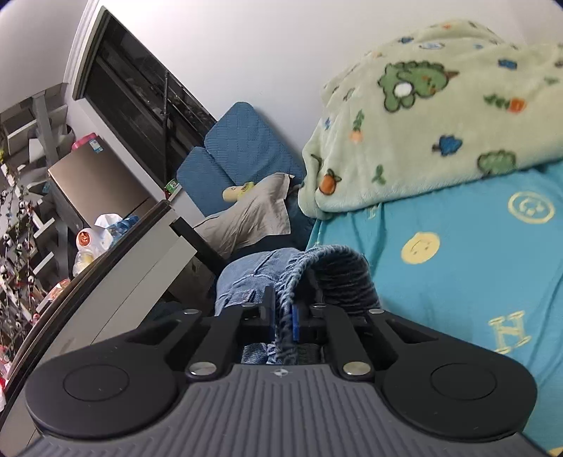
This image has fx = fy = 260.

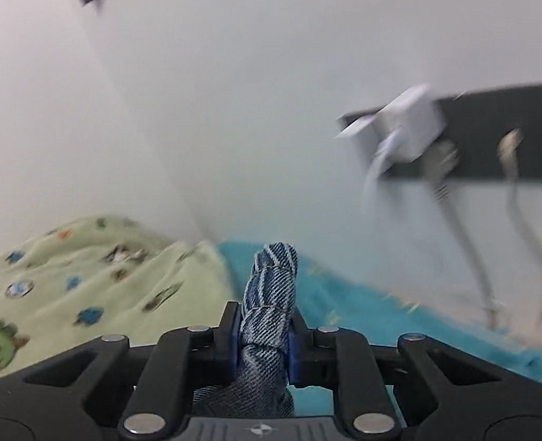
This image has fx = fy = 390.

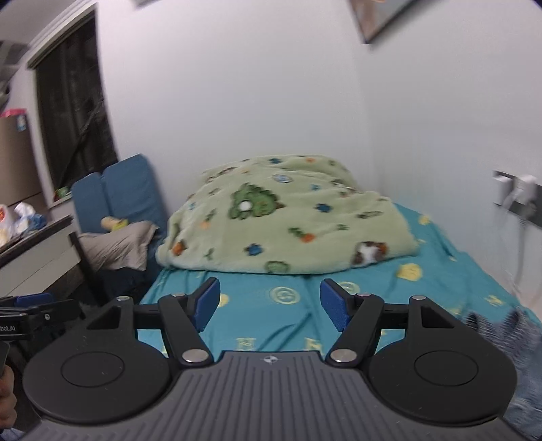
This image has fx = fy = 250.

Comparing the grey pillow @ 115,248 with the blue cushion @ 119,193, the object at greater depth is the blue cushion.
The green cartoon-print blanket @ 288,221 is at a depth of thirty-one inches.
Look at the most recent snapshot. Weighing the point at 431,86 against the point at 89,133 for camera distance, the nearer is the point at 431,86.
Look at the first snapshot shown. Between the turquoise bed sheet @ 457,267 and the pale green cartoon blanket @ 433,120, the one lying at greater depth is the pale green cartoon blanket.
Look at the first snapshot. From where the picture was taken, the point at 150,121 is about sixty inches away.
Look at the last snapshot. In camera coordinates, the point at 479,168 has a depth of nineteen inches.
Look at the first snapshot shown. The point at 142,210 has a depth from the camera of sixty-eight inches.
